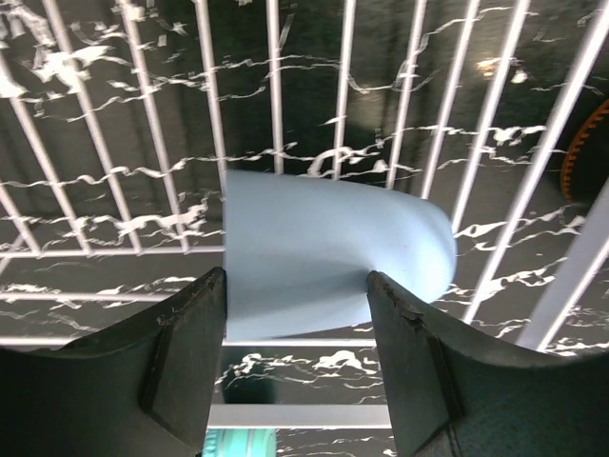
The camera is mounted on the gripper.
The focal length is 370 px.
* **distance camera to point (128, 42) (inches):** 7
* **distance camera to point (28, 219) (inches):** 9
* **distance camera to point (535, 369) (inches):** 2
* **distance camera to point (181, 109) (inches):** 8
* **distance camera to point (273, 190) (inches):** 6
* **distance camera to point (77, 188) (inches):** 9
